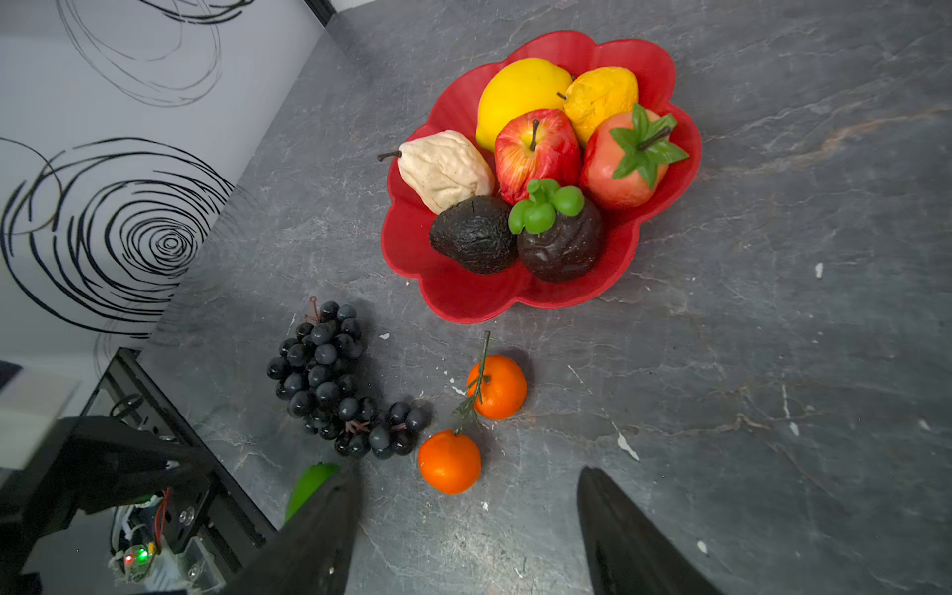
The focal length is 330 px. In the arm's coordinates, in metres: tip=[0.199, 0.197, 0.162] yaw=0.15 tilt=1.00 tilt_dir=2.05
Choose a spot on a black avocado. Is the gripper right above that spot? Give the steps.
Black avocado: at (471, 236)
Going straight down, the gripper lands at: (570, 474)
Gap right in the image ≈ -0.041 m
Gap up in the image ≈ 0.153 m
Image right, in the arm's axes = (cos(yaw), sin(yaw)) = (cos(0.15), sin(0.15)) = (0.989, 0.149)
Image up, in the arm's axes = (-sin(yaw), cos(yaw)) = (-0.149, 0.989)
Move = gap right · image right + gap up · image up = -0.041 · (0.989, 0.149) + 0.153 · (-0.149, 0.989) = (-0.063, 0.145) m
Target = tip + move = (0.199, 0.197) + (-0.063, 0.145) = (0.136, 0.342) m
Distance to move = √((-0.063)² + 0.145²) = 0.158 m
Lined up (within 0.02 m)? 0.158 ≥ 0.02, so no
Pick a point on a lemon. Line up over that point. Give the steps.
Lemon: at (527, 85)
Going straight down, the gripper lands at: (570, 474)
Gap right in the image ≈ 0.019 m, after correcting for the viewing angle (in raw pixels, the point is left of the landing spot)
Gap up in the image ≈ 0.264 m
Image right, in the arm's axes = (cos(yaw), sin(yaw)) = (cos(0.15), sin(0.15)) = (0.989, 0.149)
Image up, in the arm's axes = (-sin(yaw), cos(yaw)) = (-0.149, 0.989)
Move = gap right · image right + gap up · image up = 0.019 · (0.989, 0.149) + 0.264 · (-0.149, 0.989) = (-0.021, 0.264) m
Target = tip + move = (0.199, 0.197) + (-0.021, 0.264) = (0.178, 0.461) m
Distance to move = √((-0.021)² + 0.264²) = 0.265 m
Lined up before moving (within 0.02 m)? 0.265 ≥ 0.02, so no
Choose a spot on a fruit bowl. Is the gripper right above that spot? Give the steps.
Fruit bowl: at (467, 298)
Going straight down, the gripper lands at: (570, 474)
Gap right in the image ≈ -0.054 m
Gap up in the image ≈ 0.116 m
Image right, in the arm's axes = (cos(yaw), sin(yaw)) = (cos(0.15), sin(0.15)) = (0.989, 0.149)
Image up, in the arm's axes = (-sin(yaw), cos(yaw)) = (-0.149, 0.989)
Move = gap right · image right + gap up · image up = -0.054 · (0.989, 0.149) + 0.116 · (-0.149, 0.989) = (-0.071, 0.107) m
Target = tip + move = (0.199, 0.197) + (-0.071, 0.107) = (0.128, 0.304) m
Distance to move = √((-0.071)² + 0.107²) = 0.128 m
Lined up (within 0.02 m)? 0.128 ≥ 0.02, so no
